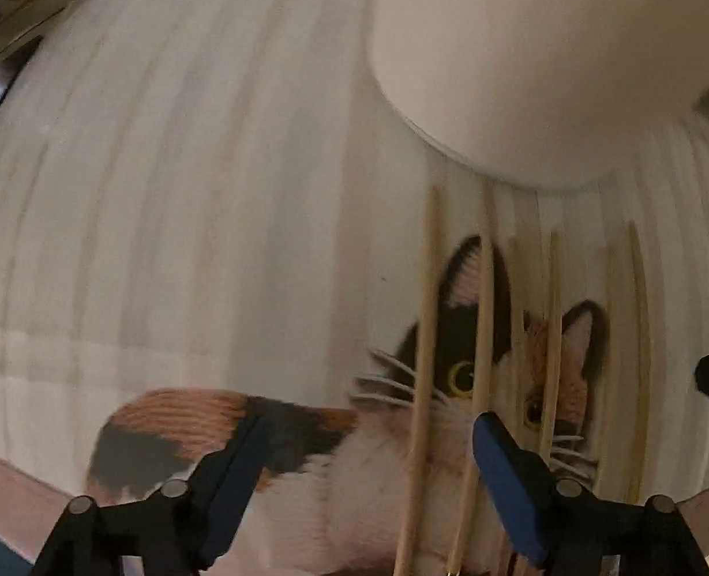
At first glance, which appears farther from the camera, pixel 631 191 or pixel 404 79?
pixel 631 191

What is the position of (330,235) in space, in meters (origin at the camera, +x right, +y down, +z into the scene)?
(-0.010, -0.022, 0.147)

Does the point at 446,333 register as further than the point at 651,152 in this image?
No

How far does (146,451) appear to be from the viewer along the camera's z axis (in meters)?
0.127

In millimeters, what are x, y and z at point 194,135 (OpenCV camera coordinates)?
(-81, -79, 155)

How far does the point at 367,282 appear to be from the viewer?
0.143 meters

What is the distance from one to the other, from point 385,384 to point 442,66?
124 millimetres

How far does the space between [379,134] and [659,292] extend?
6.94 inches

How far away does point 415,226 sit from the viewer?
0.485 feet

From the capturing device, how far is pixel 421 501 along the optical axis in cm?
12.5

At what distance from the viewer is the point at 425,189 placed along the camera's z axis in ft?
0.495

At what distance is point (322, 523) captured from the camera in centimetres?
12.3

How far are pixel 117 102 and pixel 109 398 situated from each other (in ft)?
0.571

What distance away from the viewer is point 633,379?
5.39 inches

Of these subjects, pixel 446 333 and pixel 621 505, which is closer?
pixel 621 505

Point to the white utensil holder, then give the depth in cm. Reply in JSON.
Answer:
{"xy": [528, 48], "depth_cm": 7.9}

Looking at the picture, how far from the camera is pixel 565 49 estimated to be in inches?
2.84

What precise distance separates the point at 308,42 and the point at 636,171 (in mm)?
210
